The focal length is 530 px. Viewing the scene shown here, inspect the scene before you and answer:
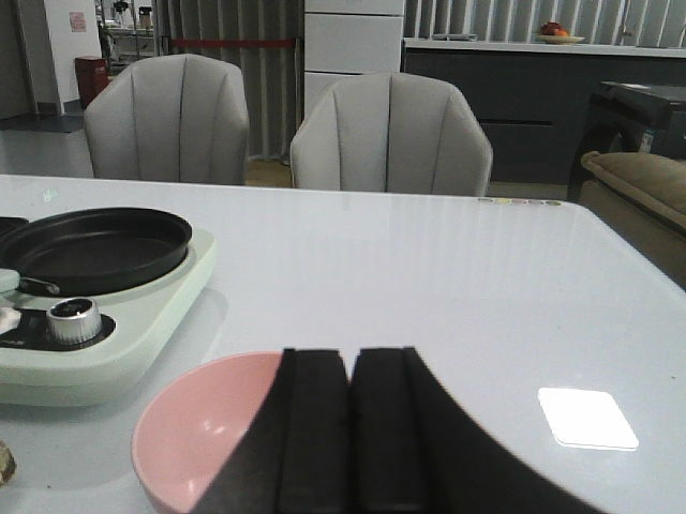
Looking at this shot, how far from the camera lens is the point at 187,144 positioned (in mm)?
1644

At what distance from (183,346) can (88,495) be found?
0.530ft

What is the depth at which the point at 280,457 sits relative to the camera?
0.079 meters

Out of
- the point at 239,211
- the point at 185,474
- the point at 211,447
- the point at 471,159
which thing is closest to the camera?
the point at 185,474

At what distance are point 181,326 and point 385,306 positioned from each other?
0.670 feet

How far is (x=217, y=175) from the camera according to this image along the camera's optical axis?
159.5 centimetres

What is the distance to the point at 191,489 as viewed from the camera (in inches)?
12.24

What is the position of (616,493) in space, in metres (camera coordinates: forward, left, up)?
(0.336, -0.175, -0.157)

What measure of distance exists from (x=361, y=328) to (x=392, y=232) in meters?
0.269

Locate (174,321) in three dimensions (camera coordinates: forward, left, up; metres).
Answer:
(0.432, 0.135, -0.063)

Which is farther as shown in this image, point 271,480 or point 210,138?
point 210,138

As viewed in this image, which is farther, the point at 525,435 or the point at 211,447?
the point at 525,435

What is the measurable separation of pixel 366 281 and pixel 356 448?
523mm

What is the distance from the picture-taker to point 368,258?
0.667 metres

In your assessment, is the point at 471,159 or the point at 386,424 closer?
the point at 386,424

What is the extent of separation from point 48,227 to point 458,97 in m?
1.039

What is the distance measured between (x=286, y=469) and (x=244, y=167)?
1516 mm

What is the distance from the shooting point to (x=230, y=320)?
515 mm

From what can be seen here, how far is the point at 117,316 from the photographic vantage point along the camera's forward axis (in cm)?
40.2

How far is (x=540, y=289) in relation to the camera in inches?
23.62

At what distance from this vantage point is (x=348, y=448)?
0.085 meters

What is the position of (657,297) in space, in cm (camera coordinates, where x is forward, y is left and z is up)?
(59.1, -35.2, -5.8)

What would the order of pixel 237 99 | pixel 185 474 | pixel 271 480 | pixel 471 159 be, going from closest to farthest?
pixel 271 480, pixel 185 474, pixel 471 159, pixel 237 99
